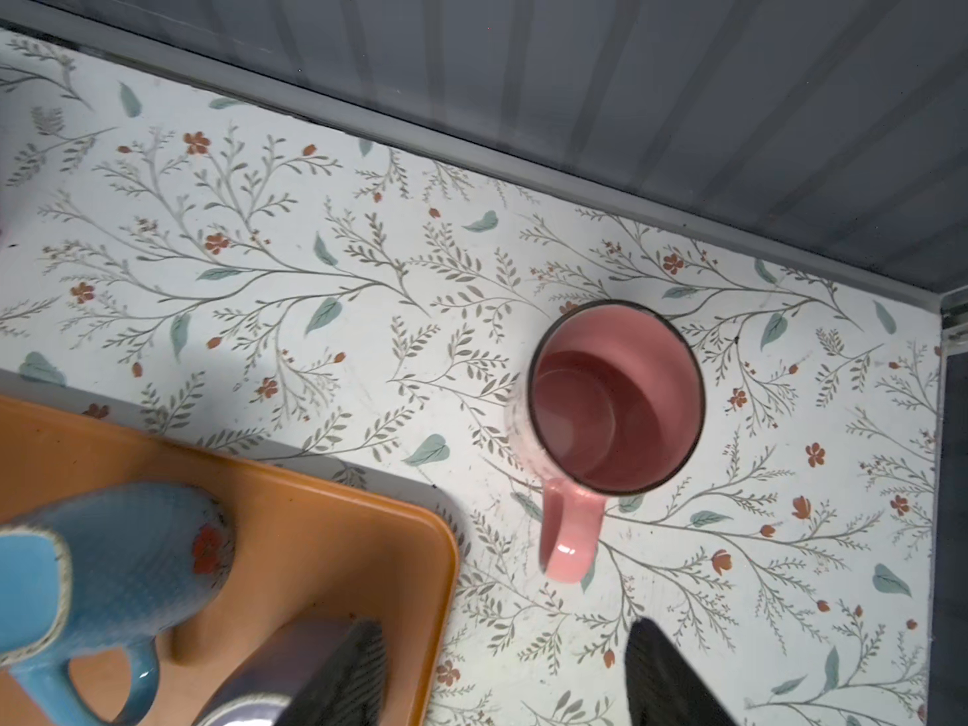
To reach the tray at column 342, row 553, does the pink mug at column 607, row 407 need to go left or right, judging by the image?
left
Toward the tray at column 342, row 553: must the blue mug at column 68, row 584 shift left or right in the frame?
right
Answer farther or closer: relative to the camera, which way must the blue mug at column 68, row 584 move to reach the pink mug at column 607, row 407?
farther
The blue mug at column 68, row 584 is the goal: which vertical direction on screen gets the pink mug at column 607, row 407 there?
down
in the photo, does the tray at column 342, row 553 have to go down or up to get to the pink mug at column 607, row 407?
up
